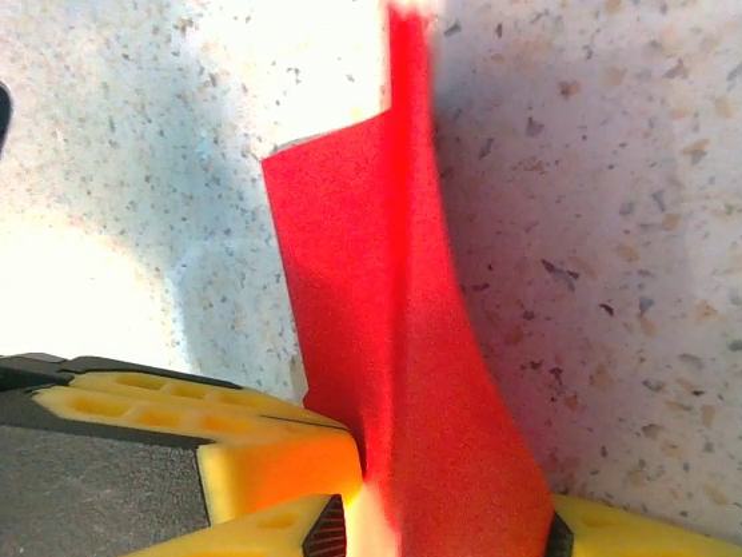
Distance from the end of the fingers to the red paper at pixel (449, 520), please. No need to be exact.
1 cm

